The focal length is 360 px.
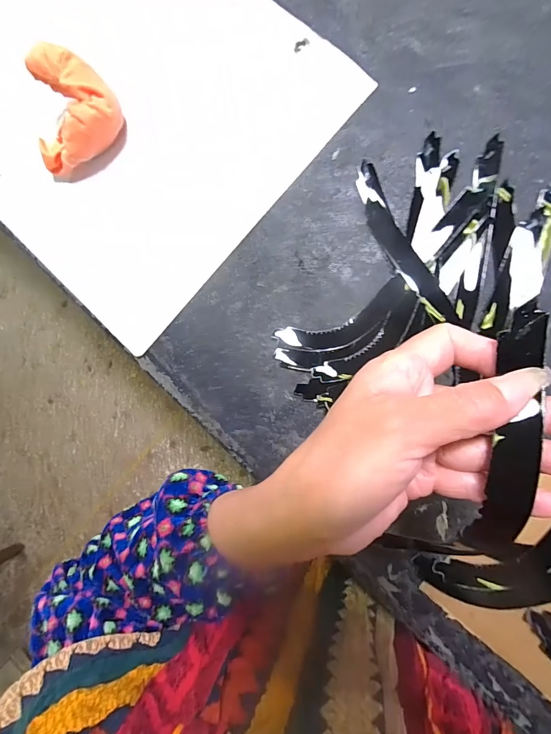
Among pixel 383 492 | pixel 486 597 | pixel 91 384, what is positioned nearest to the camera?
pixel 383 492

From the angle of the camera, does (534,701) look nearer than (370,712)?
No

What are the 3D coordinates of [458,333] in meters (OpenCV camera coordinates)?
(0.086, -0.016, 0.168)

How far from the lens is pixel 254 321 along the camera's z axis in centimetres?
31.8

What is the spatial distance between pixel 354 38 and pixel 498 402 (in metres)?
0.342

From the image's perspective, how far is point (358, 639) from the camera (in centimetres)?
28.5

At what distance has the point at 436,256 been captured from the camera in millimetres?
286

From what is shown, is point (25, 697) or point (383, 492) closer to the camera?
point (383, 492)

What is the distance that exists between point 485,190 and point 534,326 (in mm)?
184

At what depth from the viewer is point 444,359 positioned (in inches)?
6.52

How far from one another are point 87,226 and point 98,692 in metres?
0.409

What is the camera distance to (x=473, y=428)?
0.457 feet

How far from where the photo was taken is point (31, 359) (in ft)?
4.176

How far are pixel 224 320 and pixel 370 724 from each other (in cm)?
29.4

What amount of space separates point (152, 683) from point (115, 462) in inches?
44.00

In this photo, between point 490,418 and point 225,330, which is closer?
point 490,418

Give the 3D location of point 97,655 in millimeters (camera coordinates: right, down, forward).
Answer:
(-104, 169, 210)

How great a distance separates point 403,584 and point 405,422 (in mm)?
237

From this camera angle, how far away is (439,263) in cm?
28.6

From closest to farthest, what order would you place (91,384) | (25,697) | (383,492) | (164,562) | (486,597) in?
(383,492)
(164,562)
(25,697)
(486,597)
(91,384)

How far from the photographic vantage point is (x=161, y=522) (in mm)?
186

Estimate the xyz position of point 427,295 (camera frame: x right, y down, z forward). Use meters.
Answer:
(0.120, -0.056, 0.283)

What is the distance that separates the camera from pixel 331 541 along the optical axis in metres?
0.152
